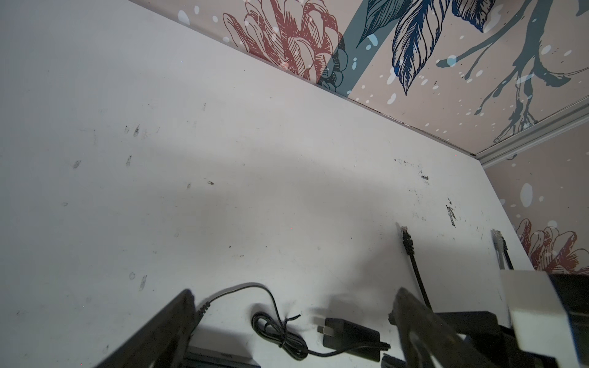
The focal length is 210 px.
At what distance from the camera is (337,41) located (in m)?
0.415

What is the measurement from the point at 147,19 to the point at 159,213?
0.959 ft

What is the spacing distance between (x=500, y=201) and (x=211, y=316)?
0.875m

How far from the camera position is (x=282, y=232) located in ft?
0.856

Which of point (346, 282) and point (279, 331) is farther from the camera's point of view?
point (346, 282)

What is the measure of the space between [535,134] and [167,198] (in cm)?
93.9

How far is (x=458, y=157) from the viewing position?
60.6 cm

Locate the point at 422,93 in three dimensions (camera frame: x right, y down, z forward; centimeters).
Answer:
(32.7, -20.3, 52.0)

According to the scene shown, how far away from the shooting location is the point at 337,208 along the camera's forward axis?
1.047 ft

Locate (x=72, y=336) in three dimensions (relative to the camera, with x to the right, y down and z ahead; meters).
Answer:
(-0.162, 0.108, 0.152)

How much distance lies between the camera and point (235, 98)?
0.324m

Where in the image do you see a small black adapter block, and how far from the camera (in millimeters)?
(350, 334), 210 millimeters

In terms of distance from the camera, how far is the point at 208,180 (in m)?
0.248

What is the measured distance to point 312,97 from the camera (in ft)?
1.362

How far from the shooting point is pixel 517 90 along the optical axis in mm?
516

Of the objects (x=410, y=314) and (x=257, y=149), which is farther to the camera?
(x=257, y=149)

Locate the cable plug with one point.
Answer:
[405,234]

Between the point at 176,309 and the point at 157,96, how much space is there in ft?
0.884

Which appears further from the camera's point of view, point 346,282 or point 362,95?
point 362,95
